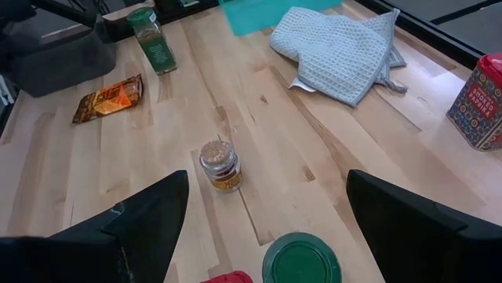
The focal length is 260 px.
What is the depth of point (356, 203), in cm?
9.9
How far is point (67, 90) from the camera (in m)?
0.512
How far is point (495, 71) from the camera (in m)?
0.243
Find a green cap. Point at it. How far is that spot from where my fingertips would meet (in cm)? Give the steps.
Where the fingertips would meet: at (275, 183), depth ≈ 10.9 cm
Green cap: at (302, 258), depth ≈ 14.7 cm
Forward = object depth - fingertip depth = 14.7 - 10.9 = 3.8 cm
Right of the fingertips ≈ 1.9 cm
Down from the fingertips ≈ 5.0 cm
Total distance = √(forward² + right² + down²) = √(3.8² + 1.9² + 5.0²) = 6.6 cm
